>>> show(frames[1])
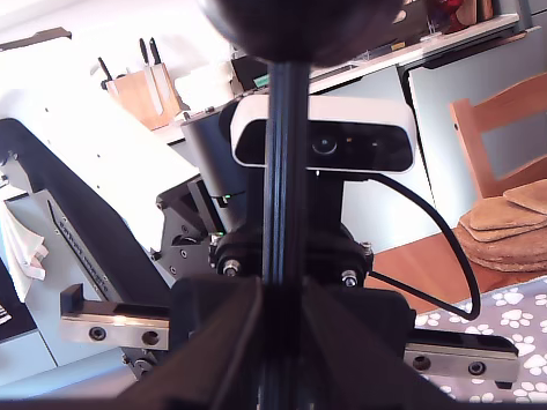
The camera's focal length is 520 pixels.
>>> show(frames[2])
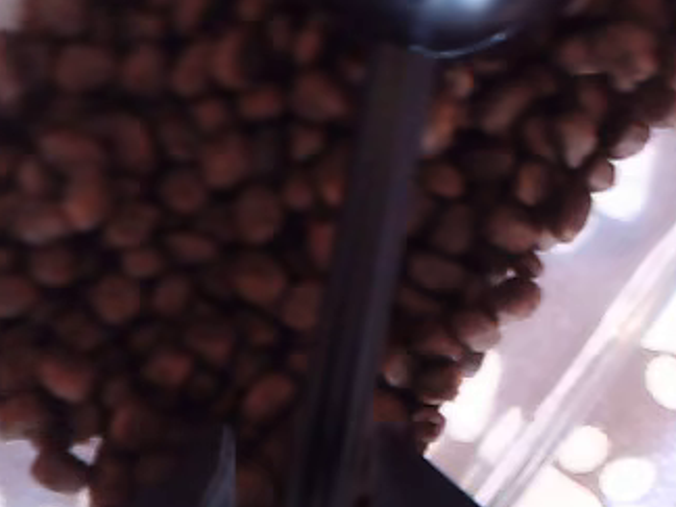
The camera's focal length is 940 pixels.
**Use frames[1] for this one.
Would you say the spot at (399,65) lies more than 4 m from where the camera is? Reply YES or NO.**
NO

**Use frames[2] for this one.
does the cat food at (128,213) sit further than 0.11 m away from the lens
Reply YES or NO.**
YES

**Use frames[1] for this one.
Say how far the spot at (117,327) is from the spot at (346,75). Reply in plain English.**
About 1.88 m, straight-line.

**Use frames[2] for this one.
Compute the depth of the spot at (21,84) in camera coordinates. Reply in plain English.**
It's roughly 0.15 m from the lens.

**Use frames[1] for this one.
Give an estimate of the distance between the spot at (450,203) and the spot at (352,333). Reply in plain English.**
Best guess: 2.07 m.

